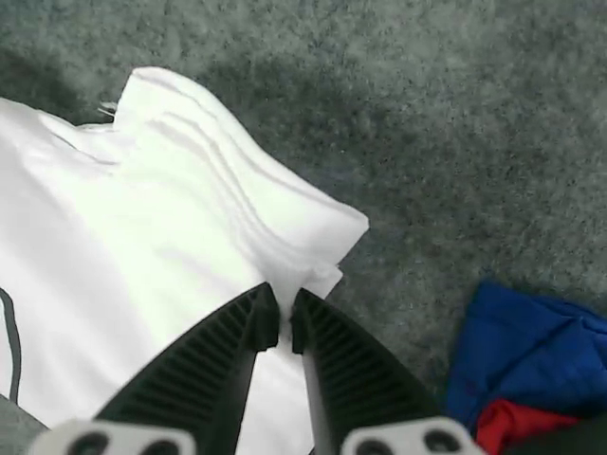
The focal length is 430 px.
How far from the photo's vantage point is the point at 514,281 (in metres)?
0.23

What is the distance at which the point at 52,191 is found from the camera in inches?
6.88

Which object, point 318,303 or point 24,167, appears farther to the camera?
point 24,167

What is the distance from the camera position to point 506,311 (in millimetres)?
217

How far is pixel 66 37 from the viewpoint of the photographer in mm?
180

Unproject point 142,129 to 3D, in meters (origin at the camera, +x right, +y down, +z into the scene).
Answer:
(-0.067, -0.039, 0.168)

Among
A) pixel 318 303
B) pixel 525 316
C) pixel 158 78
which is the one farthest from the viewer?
pixel 525 316

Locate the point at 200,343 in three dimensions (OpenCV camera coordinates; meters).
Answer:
(-0.026, 0.027, 0.100)

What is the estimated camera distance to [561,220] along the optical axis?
22.2cm

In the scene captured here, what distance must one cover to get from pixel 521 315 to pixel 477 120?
99 millimetres

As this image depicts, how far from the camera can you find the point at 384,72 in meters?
0.20

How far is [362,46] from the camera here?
193 mm

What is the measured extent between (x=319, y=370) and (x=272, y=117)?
13.1 centimetres

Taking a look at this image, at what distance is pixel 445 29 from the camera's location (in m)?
0.20

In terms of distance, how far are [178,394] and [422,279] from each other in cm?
15.9

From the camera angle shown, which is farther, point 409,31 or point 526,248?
point 526,248

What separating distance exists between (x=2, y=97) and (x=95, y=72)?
0.134 ft
